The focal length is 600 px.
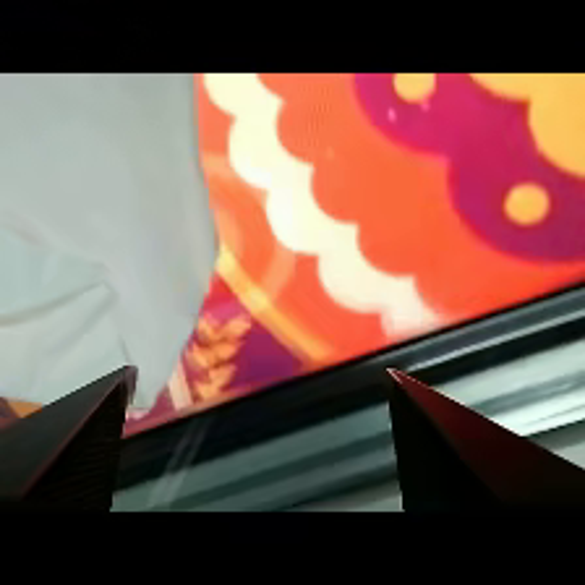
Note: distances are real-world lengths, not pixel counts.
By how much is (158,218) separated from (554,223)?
18.3 cm

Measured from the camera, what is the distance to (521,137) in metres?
0.260

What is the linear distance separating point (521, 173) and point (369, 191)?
65 millimetres

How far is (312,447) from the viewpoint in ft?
1.004

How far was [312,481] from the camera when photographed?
311mm

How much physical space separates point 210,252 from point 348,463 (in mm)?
160

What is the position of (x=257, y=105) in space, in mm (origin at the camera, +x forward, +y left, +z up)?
(277, -1, 101)

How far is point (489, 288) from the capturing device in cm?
27.7

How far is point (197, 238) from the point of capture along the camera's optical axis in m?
0.295

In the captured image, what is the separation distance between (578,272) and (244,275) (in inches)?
5.99

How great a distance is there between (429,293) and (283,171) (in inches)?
3.54

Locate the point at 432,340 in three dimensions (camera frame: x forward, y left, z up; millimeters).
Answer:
(287, -85, -8)

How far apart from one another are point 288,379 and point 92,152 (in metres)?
0.149

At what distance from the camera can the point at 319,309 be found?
0.961 feet

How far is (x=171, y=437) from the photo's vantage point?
0.320 metres

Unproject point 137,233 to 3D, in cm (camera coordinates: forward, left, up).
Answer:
(30.0, 5.9, 4.6)

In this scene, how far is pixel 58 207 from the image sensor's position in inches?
12.00

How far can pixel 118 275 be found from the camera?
30.7 centimetres
